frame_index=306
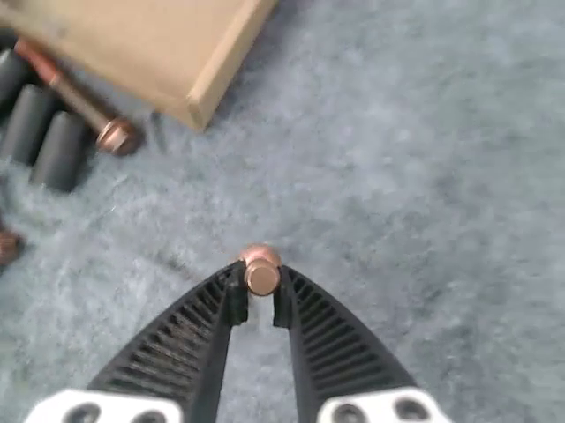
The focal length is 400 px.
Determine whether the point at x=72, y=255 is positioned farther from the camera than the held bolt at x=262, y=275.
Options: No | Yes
Yes
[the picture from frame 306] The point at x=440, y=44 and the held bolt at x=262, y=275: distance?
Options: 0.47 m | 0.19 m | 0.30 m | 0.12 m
0.19 m
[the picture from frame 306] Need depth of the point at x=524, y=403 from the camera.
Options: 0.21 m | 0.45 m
0.21 m
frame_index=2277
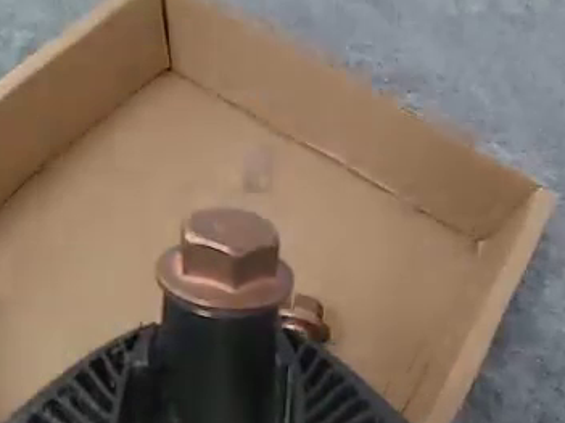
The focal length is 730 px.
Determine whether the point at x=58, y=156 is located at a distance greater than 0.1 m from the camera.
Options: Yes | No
Yes
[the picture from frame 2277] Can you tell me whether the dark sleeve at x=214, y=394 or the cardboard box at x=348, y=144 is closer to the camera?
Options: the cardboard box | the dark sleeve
the dark sleeve
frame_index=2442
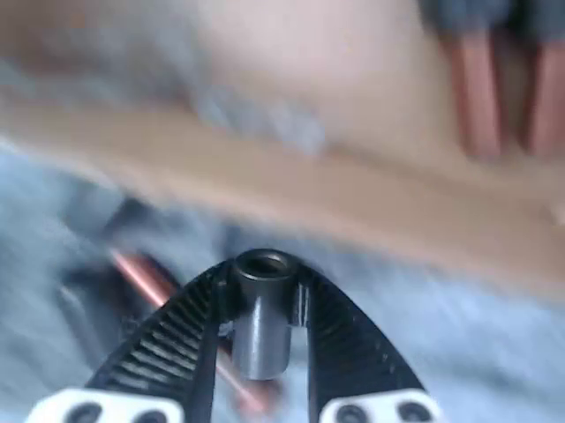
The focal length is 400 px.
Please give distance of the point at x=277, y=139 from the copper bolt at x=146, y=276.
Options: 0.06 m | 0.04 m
0.06 m
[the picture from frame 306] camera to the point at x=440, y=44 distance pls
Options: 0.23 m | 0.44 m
0.23 m
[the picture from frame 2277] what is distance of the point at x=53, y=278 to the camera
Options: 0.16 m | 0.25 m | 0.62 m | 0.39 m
0.25 m
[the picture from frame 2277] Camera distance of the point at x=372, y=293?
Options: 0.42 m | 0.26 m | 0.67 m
0.26 m
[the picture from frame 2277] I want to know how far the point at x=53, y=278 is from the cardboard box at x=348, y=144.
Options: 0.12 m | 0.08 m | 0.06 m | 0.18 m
0.12 m
